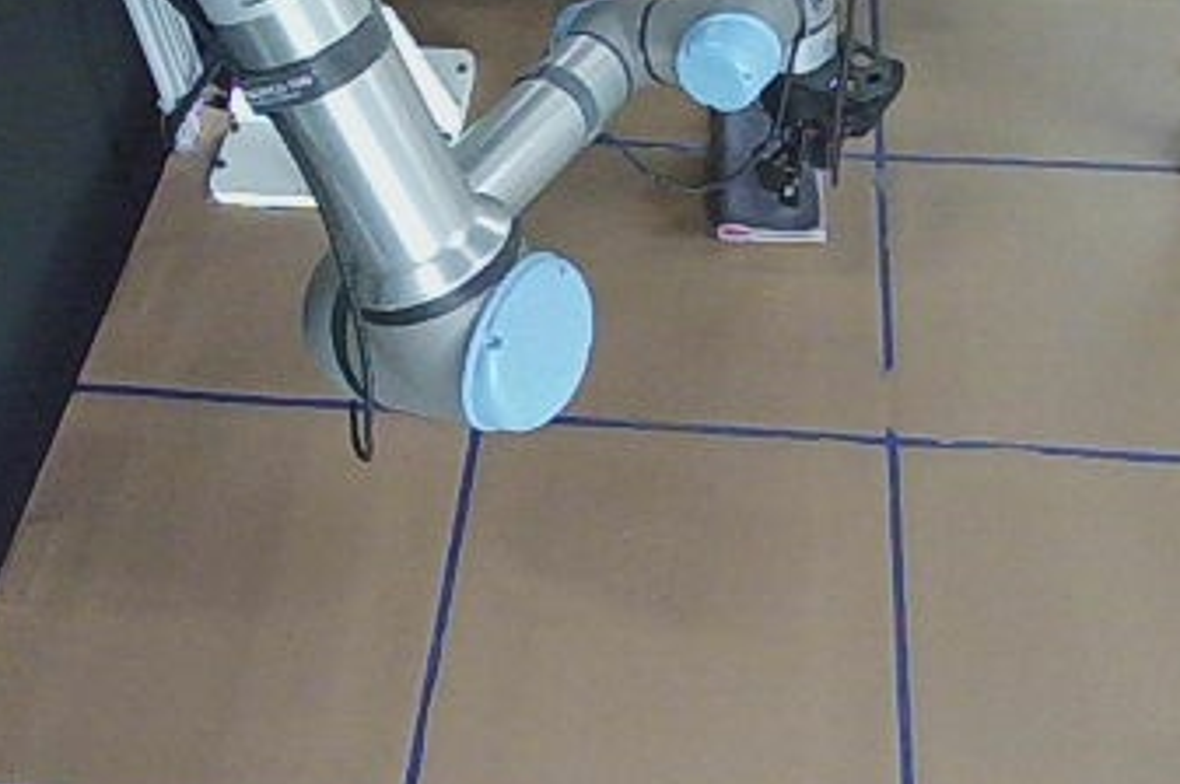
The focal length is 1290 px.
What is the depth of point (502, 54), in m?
1.56
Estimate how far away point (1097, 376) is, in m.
1.28
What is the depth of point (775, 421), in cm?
124.8
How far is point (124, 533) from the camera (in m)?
1.18
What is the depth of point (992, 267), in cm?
136.5
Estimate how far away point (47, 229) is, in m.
1.39
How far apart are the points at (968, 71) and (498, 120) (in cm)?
75.1
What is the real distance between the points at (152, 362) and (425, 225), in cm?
62.7
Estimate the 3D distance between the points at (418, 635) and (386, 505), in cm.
13.9
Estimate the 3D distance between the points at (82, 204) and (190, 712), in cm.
69.4
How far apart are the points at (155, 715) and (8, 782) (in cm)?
12.0
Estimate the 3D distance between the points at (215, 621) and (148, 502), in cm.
14.8
